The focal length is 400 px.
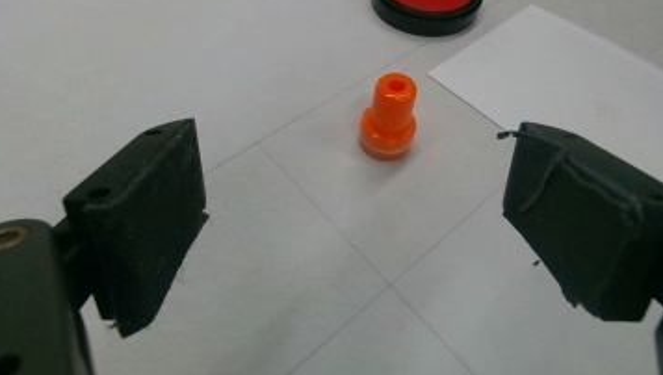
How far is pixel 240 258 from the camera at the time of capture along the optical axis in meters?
0.162

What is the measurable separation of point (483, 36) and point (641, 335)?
175 mm

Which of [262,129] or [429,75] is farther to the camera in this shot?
[429,75]

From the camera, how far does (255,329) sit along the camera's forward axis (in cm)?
14.7

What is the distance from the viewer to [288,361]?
5.58 inches

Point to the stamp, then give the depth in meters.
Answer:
(390, 116), 0.172 meters

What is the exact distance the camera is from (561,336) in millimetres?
150

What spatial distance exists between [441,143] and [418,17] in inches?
3.36

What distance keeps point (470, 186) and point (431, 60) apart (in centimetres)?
8.6

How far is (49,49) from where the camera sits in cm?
22.6

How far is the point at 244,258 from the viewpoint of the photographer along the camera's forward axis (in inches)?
6.37

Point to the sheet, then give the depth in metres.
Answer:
(587,80), 0.225 metres

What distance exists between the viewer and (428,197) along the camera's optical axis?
0.181m

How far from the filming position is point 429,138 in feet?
0.655

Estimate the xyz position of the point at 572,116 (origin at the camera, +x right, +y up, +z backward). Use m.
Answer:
(0.127, 0.038, -0.210)

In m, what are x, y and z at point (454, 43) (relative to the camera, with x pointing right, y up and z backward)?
(0.073, 0.086, -0.239)

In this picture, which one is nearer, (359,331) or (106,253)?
(106,253)

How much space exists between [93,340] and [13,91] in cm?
14.8

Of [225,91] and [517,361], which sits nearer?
[517,361]
